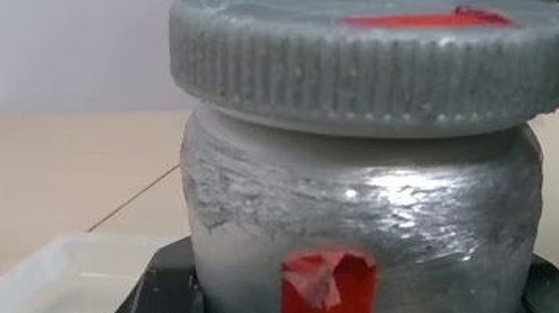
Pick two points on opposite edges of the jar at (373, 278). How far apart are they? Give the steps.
Real span ≈ 3.7 cm
Opposite edges: (199, 278), (525, 278)
Span in pixels = 525 - 199 = 326 px
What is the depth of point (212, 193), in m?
0.07
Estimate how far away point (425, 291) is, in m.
0.06
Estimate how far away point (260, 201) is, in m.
0.06
